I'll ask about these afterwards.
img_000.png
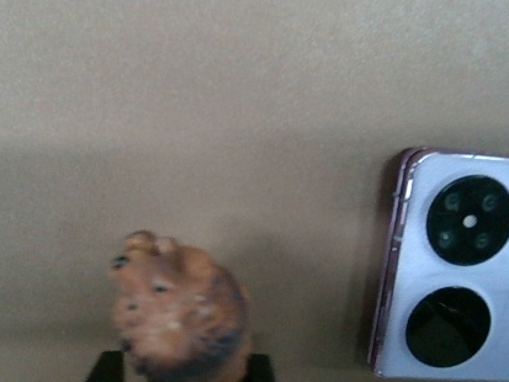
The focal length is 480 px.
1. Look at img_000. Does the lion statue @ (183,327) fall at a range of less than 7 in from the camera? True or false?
True.
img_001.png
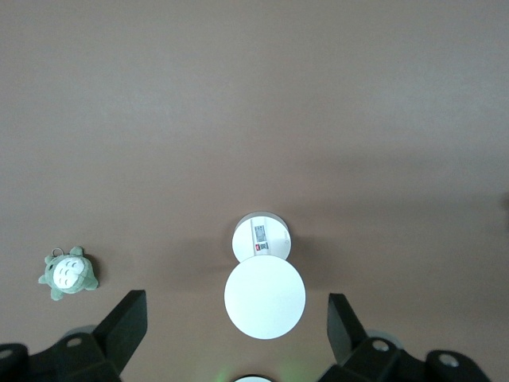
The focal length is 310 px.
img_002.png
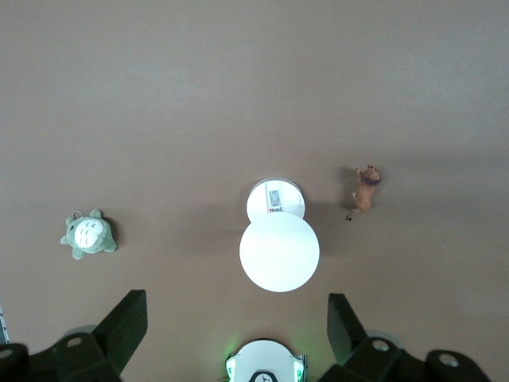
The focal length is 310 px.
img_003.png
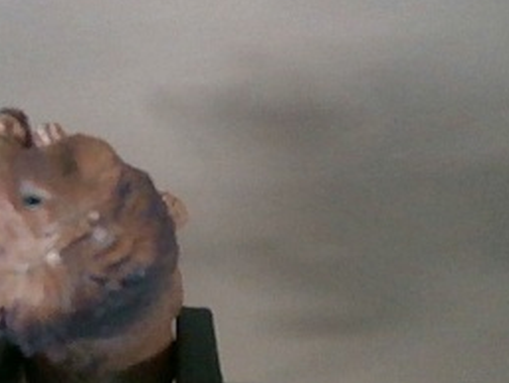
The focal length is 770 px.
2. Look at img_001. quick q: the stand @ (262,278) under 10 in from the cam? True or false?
False.
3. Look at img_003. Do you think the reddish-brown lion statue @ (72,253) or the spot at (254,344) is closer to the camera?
The reddish-brown lion statue @ (72,253).
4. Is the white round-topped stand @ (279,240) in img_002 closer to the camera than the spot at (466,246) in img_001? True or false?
True.
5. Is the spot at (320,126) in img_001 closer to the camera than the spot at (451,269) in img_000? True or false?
False.
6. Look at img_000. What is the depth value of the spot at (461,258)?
6.7 in.
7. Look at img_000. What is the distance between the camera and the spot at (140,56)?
6.4 in.
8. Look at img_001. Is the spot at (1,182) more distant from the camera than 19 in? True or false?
True.
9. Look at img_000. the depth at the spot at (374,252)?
7.3 in.
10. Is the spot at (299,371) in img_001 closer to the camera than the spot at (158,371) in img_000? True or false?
False.
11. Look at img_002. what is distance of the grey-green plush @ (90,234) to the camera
24.6 in.
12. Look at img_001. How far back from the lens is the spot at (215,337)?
27.5 in.
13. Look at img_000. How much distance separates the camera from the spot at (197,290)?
4.3 in.
